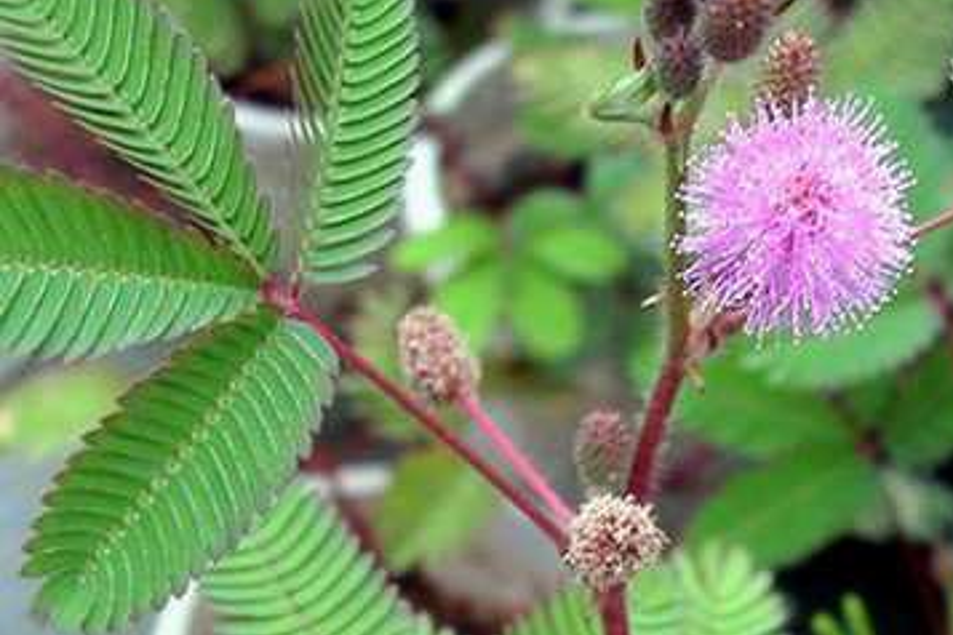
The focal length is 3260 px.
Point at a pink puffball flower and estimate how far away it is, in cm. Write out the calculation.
Pixel: (799, 217)
Edges: (724, 310), (876, 118)
Apparent size = √((876 − 724)² + (310 − 118)²) = 245 px
Actual size ≈ 2.1 cm
Depth = focal length × actual size / apparent size = 3260 × 2.1 / 245 = 27.9 cm
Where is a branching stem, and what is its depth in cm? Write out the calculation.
Pixel: (423, 417)
Edges: (270, 292), (564, 540)
Apparent size = √((564 − 270)² + (540 − 292)²) = 385 px
Actual size ≈ 3.5 cm
Depth = focal length × actual size / apparent size = 3260 × 3.5 / 385 = 29.6 cm
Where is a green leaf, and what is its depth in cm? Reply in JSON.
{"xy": [353, 102], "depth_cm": 28.0}
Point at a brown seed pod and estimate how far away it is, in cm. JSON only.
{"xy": [735, 17], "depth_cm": 27.3}
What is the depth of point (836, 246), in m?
0.280
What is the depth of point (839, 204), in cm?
27.9
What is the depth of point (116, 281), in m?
0.271
